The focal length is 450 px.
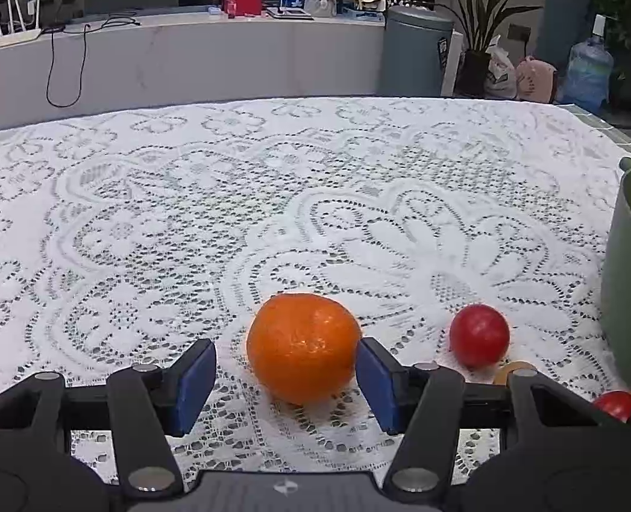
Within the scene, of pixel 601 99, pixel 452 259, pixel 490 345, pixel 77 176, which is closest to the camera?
pixel 490 345

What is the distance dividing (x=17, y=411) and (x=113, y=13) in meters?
1.856

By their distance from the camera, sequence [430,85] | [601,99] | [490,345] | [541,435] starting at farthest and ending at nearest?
[601,99] > [430,85] > [490,345] > [541,435]

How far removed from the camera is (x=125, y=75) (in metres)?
1.385

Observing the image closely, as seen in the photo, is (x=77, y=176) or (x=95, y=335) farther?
(x=77, y=176)

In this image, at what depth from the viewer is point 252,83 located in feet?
5.167

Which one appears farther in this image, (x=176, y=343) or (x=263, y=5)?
(x=263, y=5)

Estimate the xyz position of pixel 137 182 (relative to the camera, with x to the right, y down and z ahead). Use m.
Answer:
(-0.131, -0.055, 0.312)

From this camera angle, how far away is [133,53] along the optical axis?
1349 mm

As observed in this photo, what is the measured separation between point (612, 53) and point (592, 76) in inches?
13.06

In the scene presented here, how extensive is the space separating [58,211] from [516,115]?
1.780 feet

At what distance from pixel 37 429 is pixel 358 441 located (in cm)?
13.4

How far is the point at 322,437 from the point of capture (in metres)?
0.173

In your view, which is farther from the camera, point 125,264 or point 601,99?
point 601,99

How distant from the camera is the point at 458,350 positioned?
20.3 centimetres

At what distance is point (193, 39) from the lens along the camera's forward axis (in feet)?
4.586

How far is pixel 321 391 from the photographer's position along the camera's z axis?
0.552 ft

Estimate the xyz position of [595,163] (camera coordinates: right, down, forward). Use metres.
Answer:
(0.330, -0.104, 0.447)

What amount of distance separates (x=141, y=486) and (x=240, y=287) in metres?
0.180

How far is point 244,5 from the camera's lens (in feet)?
4.899

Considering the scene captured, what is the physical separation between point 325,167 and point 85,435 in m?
0.263

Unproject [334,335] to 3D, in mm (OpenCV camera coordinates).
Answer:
(7, 30, 170)

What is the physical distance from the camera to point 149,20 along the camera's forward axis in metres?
1.396
